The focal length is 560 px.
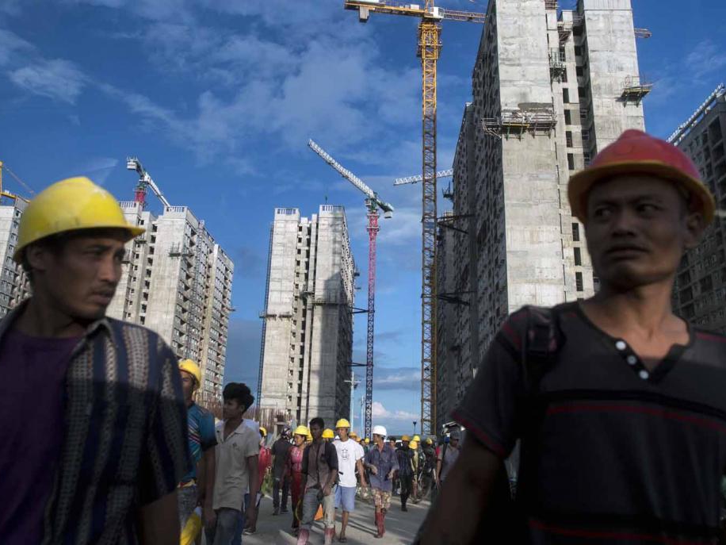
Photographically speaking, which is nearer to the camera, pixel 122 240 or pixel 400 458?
pixel 122 240

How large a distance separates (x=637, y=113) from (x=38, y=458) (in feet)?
157

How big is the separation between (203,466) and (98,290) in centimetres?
395

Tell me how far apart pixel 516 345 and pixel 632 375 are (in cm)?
26

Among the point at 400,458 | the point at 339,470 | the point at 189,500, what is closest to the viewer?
the point at 189,500

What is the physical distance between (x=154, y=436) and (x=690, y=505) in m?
1.50

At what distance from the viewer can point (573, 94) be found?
44.2 metres

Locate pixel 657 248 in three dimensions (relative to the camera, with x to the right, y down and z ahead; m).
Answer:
(0.74, -0.06, 1.40)

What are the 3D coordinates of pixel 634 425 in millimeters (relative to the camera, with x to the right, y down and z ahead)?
(598, 337, 1229)

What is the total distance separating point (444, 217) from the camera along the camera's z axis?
53811 mm

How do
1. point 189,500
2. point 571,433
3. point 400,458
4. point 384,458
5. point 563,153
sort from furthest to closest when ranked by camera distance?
point 563,153 → point 400,458 → point 384,458 → point 189,500 → point 571,433

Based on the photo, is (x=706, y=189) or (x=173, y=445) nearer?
(x=706, y=189)

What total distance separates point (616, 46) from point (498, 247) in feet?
62.4

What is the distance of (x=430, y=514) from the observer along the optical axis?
1323 mm

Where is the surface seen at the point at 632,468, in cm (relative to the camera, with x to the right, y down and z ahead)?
(59, 43, 121)

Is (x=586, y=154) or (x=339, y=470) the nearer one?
(x=339, y=470)

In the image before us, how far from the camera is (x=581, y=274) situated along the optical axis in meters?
38.8

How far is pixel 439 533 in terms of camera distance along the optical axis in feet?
4.22

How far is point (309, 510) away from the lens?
9.10 metres

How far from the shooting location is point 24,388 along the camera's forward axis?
5.24 feet

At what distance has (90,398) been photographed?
1.63 m

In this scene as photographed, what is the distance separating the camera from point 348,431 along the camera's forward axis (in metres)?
12.2

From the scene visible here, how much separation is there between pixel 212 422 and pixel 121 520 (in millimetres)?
3611
